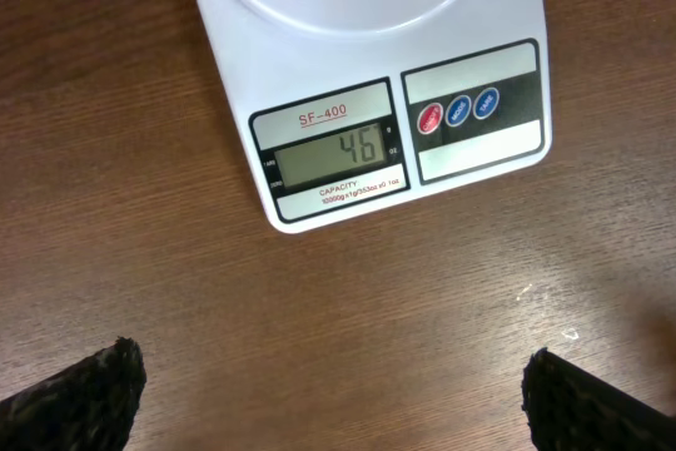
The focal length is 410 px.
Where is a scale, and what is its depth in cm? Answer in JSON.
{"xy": [314, 63], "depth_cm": 18.2}
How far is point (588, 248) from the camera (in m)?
0.24
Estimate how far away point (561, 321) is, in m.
0.25
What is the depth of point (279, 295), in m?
0.23
